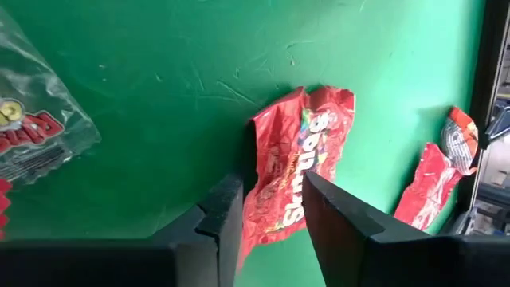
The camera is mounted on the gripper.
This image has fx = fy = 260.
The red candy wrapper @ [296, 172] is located 0.010 m from the end effector's fingertips.
